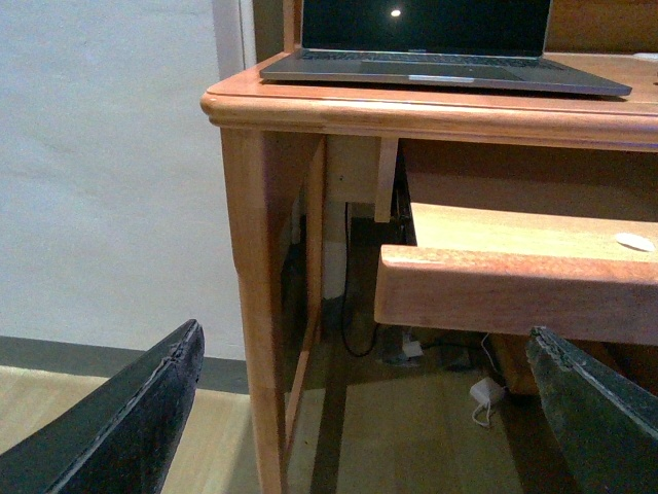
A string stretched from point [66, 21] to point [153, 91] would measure fourteen centimetres.
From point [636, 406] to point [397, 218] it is thirty centimetres.
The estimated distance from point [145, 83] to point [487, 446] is ninety-three centimetres.
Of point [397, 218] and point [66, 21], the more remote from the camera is point [66, 21].
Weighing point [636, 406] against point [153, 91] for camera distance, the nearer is point [636, 406].
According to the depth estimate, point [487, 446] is eighty-six centimetres from the camera.
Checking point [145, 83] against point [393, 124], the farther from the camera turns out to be point [145, 83].
